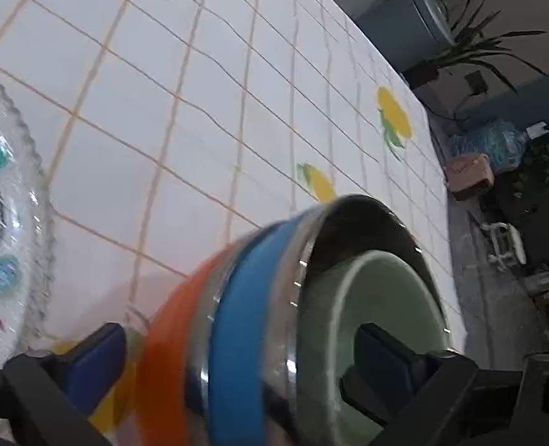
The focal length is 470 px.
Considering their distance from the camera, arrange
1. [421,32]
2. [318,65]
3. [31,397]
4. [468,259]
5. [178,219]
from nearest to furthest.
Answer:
[31,397], [178,219], [318,65], [421,32], [468,259]

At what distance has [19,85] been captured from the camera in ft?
0.566

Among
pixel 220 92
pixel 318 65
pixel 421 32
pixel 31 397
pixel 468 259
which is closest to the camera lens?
pixel 31 397

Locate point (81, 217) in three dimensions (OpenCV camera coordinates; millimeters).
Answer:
(-78, -2, 180)

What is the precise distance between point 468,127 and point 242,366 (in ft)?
8.875

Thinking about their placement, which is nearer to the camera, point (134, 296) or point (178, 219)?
point (134, 296)

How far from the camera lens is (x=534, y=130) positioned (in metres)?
2.276

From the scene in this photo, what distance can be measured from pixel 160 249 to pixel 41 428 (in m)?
0.146

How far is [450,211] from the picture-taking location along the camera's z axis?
2.093 m

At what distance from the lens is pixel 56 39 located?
194 mm

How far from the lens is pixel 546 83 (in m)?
2.144

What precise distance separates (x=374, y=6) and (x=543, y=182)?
1610 millimetres

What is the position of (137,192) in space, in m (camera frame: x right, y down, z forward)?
(-0.062, -0.014, 0.208)

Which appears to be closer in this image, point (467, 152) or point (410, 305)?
point (410, 305)

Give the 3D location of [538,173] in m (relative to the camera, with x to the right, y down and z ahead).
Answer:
(1.560, -0.289, 2.451)

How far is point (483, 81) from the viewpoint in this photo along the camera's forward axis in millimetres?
2213

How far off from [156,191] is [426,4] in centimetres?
145.5

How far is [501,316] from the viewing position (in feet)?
7.874

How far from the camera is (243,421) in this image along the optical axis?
10.4cm

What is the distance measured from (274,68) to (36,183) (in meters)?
0.242

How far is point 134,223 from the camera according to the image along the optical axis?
0.201 m

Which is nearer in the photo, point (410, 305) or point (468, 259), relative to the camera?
point (410, 305)

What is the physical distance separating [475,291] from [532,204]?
0.940 metres
